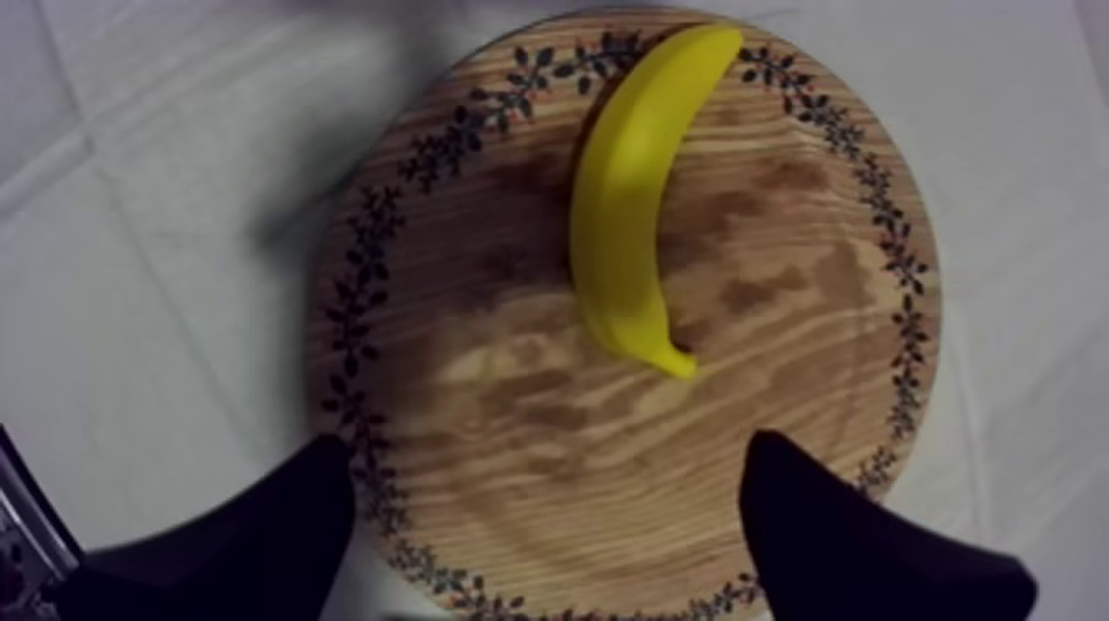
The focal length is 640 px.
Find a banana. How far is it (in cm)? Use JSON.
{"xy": [636, 199], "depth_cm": 22.9}
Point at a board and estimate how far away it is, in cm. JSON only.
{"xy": [545, 431], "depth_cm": 27.8}
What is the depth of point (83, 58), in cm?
20.6
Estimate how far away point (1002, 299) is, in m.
0.318
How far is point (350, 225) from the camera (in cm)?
23.9
